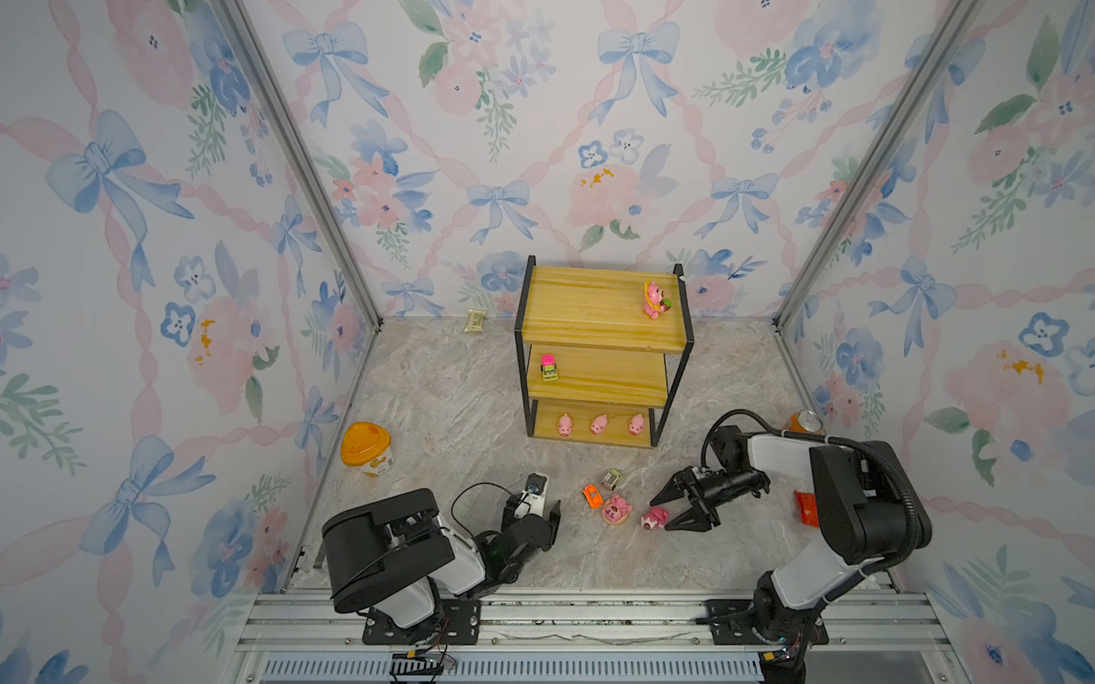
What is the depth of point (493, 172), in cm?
92.9
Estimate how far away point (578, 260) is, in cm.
110.9
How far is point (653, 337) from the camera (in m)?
0.728
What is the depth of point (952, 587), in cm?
73.3
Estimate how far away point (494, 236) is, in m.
1.052
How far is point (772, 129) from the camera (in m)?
0.861
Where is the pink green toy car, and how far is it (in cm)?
(549, 367), 86.0 cm
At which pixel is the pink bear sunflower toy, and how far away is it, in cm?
(655, 303), 72.4 cm
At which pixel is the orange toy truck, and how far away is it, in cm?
(595, 500), 88.1 cm
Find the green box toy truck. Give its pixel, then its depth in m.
(613, 476), 0.899 m
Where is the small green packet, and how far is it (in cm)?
(475, 324), 120.0 cm
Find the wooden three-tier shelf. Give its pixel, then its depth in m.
(602, 351), 0.720 m
